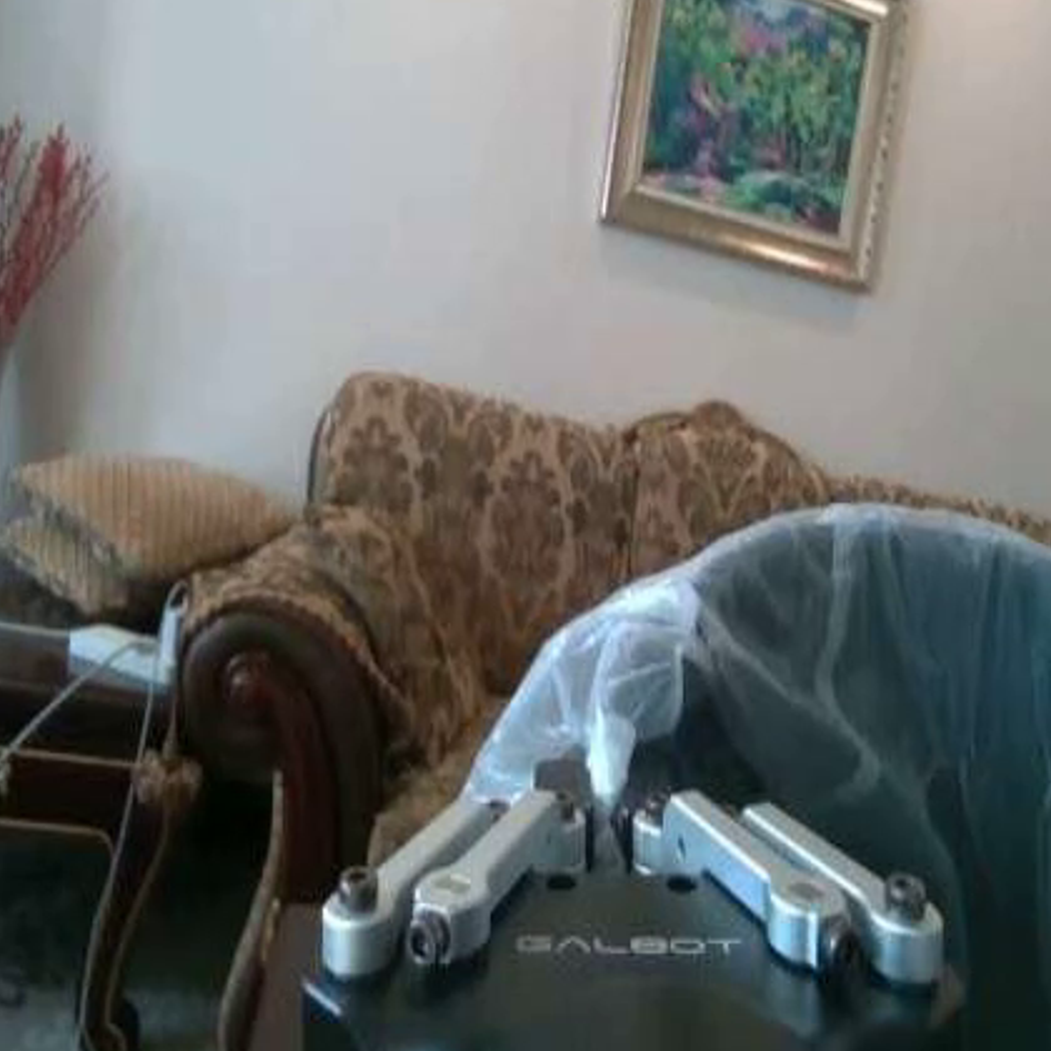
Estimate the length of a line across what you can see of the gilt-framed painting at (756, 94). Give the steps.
Physical size ≈ 81.4 cm
Edges: (622, 75), (897, 115)
Size in the image = √((897 - 622)² + (115 - 75)²) = 278 px
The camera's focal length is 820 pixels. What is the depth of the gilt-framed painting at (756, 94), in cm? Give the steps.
Distance from the camera = focal length · physical size / size in the image = 820 · 81.4 / 278 = 240.1 cm
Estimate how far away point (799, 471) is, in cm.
215.5
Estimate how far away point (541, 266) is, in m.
2.235
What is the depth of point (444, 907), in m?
0.132
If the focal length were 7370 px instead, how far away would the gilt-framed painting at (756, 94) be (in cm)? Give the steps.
Distance from the camera = focal length · physical size / size in the image = 7370 · 81.4 / 278 = 2158.0 cm
